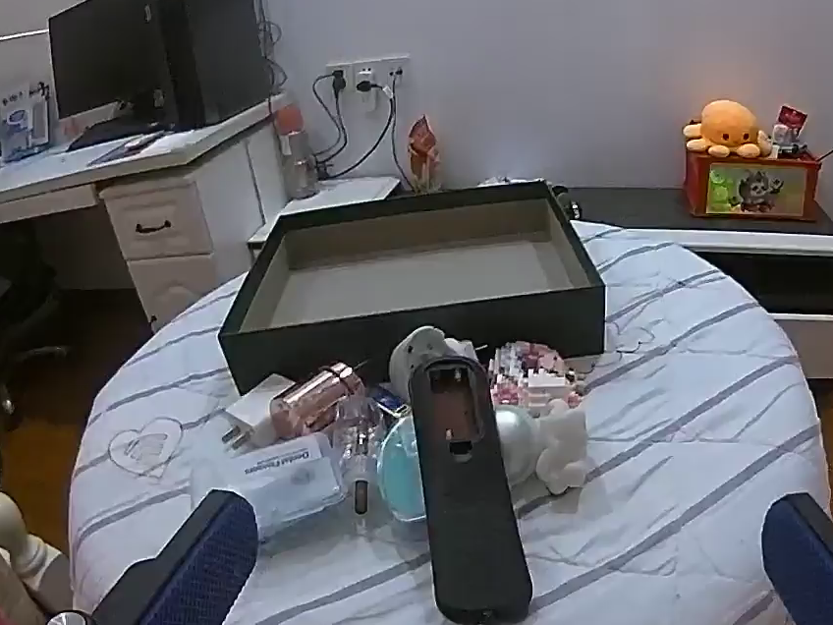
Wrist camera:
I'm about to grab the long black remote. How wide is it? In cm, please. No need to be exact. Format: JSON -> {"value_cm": 4}
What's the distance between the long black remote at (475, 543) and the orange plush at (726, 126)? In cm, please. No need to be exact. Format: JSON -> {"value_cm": 129}
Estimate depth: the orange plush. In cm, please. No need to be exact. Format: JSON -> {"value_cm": 130}
